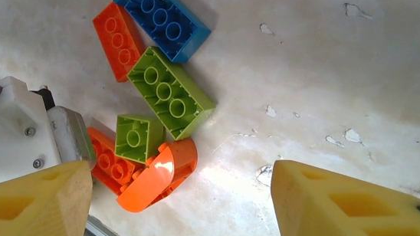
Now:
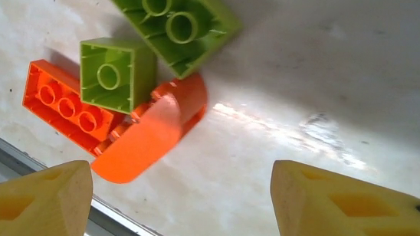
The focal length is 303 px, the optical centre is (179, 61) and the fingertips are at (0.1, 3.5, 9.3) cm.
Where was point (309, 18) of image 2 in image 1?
[255, 104]
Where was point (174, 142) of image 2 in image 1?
[171, 182]
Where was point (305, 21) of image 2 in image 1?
[252, 106]
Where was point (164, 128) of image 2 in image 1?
[164, 171]
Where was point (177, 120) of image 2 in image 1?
[172, 166]
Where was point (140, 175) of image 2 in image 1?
[149, 210]
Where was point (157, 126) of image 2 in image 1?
[160, 170]
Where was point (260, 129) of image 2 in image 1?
[230, 178]
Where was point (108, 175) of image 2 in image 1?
[126, 207]
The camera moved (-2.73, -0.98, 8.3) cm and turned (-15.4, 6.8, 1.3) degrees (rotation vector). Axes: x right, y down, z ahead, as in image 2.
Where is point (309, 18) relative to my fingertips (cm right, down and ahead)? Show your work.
Same point in image 1: (255, 104)
Lens distortion: small
Without the rotation = (255, 104) rotated by (15.4, -6.8, -1.3) degrees = (217, 21)
Disparity in x = 217 − 309 = -92 px
Pixels from centre = 217 − 179 = 38 px
Depth = (focal length × move right − pixels from centre × move ahead) / disparity = (303 × (-2.73) − 38 × 8.3) / (-92) = (-827.19 − 315.4) / (-92) = -1142.59 / (-92) = 12.4 cm
Right of the camera = (x − centre x) × depth / focal length = (309 − 179) × 12.4 / 303 = 5.3 cm
Down from the camera = (y − centre y) × depth / focal length = (18 − 61) × 12.4 / 303 = -1.8 cm
From the fingertips = (right, down, depth) − fingertips = (5.3, -1.8, 12.4) − (0.1, 3.5, 9.3) = (5.2, -5.3, 3.1) cm
Between the fingers? no
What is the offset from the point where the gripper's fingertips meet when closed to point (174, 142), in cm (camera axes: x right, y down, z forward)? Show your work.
Same point in image 1: (171, 182)
Lens distortion: small
Without the rotation = (171, 182) rotated by (15.4, -6.8, -1.3) degrees = (138, 96)
Disparity in y = 96 − 142 = -46 px
Pixels from centre = 96 − 61 = 35 px
Depth = (focal length × move down − pixels from centre × move ahead) / disparity = (303 × (-0.98) − 35 × 8.3) / (-46) = (-296.94 − 290.5) / (-46) = -587.44 / (-46) = 12.8 cm
Right of the camera = (x − centre x) × depth / focal length = (174 − 179) × 12.8 / 303 = -0.2 cm
Down from the camera = (y − centre y) × depth / focal length = (142 − 61) × 12.8 / 303 = 3.4 cm
From the fingertips = (right, down, depth) − fingertips = (-0.2, 3.4, 12.8) − (0.1, 3.5, 9.3) = (-0.3, -0.1, 3.5) cm
Between the fingers? no
